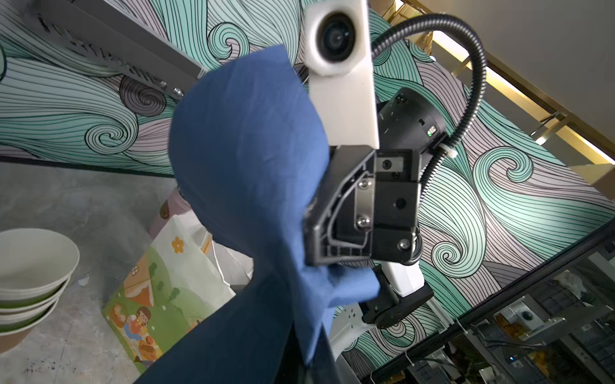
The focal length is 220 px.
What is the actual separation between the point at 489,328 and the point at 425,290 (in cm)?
56.7

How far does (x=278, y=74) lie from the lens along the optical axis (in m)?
0.071

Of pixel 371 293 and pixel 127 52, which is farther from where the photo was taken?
pixel 127 52

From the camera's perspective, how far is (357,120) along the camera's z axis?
5.17 inches

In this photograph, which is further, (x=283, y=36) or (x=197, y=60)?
(x=283, y=36)

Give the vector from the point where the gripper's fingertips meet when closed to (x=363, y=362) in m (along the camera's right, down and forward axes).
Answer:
(0.241, 0.557, 0.756)

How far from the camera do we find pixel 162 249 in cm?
36.0

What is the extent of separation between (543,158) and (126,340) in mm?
1150

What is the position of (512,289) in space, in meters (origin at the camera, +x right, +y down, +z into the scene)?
(0.664, 0.270, 0.680)

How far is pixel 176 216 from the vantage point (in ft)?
1.161

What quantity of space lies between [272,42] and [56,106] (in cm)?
60.2

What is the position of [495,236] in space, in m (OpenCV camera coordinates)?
(0.626, 0.117, 0.698)

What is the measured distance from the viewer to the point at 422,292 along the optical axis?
391 millimetres

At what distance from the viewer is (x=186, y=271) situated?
34.9 cm

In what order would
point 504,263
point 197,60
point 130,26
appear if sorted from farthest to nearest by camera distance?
1. point 504,263
2. point 197,60
3. point 130,26

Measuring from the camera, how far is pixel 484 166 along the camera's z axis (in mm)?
706

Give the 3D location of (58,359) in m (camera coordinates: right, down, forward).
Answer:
(-0.390, 0.241, 0.341)

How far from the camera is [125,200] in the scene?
61.8cm

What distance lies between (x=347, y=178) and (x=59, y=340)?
547 millimetres

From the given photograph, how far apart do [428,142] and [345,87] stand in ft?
0.366

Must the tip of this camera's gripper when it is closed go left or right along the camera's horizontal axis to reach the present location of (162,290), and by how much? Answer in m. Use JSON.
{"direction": "left", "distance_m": 0.240}

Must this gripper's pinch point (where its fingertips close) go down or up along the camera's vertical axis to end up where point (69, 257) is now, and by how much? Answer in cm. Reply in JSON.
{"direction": "down", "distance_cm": 2.8}

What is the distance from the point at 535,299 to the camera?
67.0 cm

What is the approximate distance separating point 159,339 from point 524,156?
3.432 feet

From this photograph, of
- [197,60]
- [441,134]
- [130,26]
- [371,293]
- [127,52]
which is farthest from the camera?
[197,60]

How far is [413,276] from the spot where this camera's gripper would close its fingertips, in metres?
0.339

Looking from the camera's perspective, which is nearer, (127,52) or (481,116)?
(127,52)
